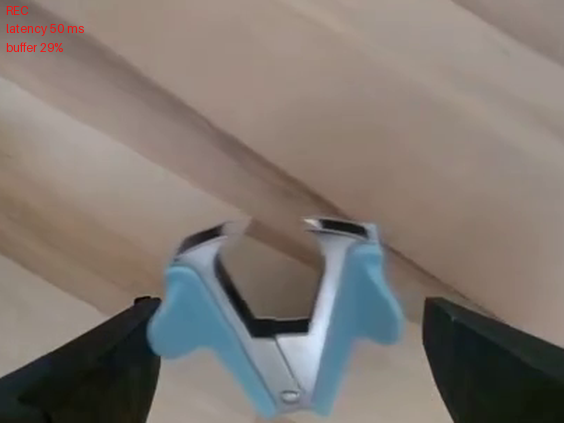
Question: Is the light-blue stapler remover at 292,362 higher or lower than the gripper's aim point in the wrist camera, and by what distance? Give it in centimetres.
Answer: down 0.5 cm

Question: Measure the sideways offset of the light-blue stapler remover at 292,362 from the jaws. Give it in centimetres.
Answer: left 0.2 cm

